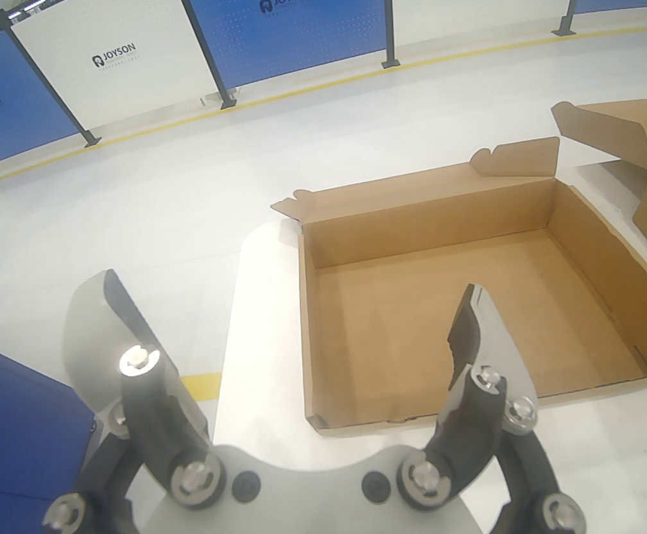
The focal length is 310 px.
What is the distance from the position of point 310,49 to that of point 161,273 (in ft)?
7.33

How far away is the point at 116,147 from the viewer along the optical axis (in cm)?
275.8

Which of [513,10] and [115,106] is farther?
[115,106]

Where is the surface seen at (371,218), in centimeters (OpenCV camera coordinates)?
(6.0, -5.9, 38.2)

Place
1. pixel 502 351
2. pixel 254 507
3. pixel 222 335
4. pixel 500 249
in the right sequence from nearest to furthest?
pixel 254 507
pixel 502 351
pixel 500 249
pixel 222 335

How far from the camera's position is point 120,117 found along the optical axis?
9.415 ft

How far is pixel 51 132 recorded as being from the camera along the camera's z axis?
112.14 inches

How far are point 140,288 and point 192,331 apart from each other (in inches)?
18.01

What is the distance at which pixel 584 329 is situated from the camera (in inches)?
11.80

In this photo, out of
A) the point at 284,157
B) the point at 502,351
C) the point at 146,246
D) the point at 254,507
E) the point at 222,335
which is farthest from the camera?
the point at 284,157

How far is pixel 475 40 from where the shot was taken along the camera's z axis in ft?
8.36

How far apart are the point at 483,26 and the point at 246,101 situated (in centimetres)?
211.2

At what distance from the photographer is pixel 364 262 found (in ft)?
1.34

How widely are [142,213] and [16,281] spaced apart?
0.85m

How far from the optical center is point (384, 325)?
0.34 meters

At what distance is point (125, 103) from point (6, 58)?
97.6 cm

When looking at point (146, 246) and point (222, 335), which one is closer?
point (222, 335)

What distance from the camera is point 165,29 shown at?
234.4 cm

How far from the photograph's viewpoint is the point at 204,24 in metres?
2.35

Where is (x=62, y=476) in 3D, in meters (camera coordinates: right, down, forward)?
(-0.836, 0.670, 0.885)

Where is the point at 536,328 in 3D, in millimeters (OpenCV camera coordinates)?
(218, 63, 311)

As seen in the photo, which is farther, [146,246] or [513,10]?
[513,10]

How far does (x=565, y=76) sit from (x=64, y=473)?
3.36 meters
